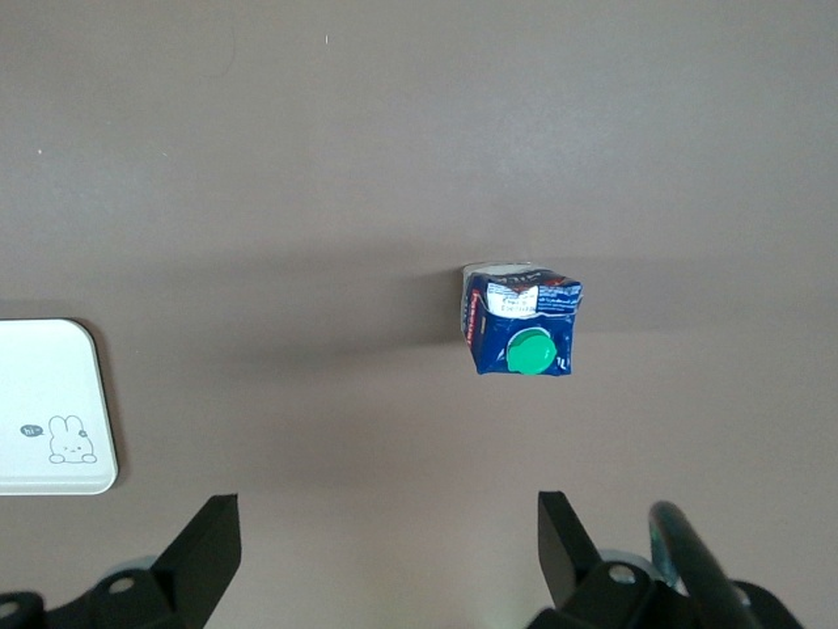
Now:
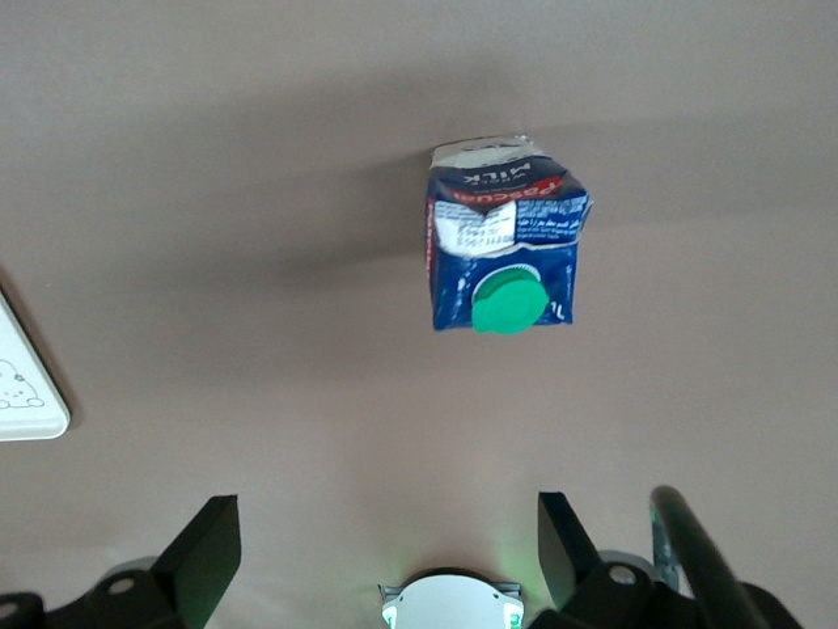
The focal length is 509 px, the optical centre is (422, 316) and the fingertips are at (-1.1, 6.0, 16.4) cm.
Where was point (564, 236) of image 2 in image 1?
[567, 309]
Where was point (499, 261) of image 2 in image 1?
[527, 322]
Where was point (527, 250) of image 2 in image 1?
[544, 317]
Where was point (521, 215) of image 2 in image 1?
[541, 294]
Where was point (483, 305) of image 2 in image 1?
[515, 351]
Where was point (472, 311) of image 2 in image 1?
[507, 355]
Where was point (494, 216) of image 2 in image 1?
[524, 293]
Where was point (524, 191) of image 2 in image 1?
[541, 283]
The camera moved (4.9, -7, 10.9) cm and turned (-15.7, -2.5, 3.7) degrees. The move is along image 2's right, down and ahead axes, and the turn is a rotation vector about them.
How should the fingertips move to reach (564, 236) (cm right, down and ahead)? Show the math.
Match in image 1: (567, 309)
Lens distortion: small
Without the rotation = (567, 309) rotated by (15.7, 2.5, -3.7) degrees = (593, 153)
Disparity in y = 153 − 236 = -83 px
Pixels from centre = 153 − 316 = -163 px
Depth = (focal length × move down − pixels from centre × move ahead) / disparity = (509 × (-7) − (-163) × 10.9) / (-83) = (-3563 − (-1776.7)) / (-83) = -1786.3 / (-83) = 21.5 cm
Right of the camera = (x − centre x) × depth / focal length = (564 − 422) × 21.5 / 509 = 6.0 cm
Down from the camera = (y − centre y) × depth / focal length = (236 − 316) × 21.5 / 509 = -3.4 cm
From the fingertips = (right, down, depth) − fingertips = (6.0, -3.4, 21.5) − (-1.1, 6.0, 16.4) = (7.1, -9.4, 5.1) cm
Would the fingertips close on that exact spot? no
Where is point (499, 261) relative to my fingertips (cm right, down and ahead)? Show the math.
Match in image 1: (527, 322)
Lens distortion: small
Without the rotation = (527, 322) rotated by (15.7, 2.5, -3.7) degrees = (550, 171)
Disparity in y = 171 − 261 = -90 px
Pixels from centre = 171 − 316 = -145 px
Depth = (focal length × move down − pixels from centre × move ahead) / disparity = (509 × (-7) − (-145) × 10.9) / (-90) = (-3563 − (-1580.5)) / (-90) = -1982.5 / (-90) = 22.0 cm
Right of the camera = (x − centre x) × depth / focal length = (499 − 422) × 22.0 / 509 = 3.3 cm
Down from the camera = (y − centre y) × depth / focal length = (261 − 316) × 22.0 / 509 = -2.4 cm
From the fingertips = (right, down, depth) − fingertips = (3.3, -2.4, 22.0) − (-1.1, 6.0, 16.4) = (4.4, -8.4, 5.6) cm
Would the fingertips close on that exact spot? no
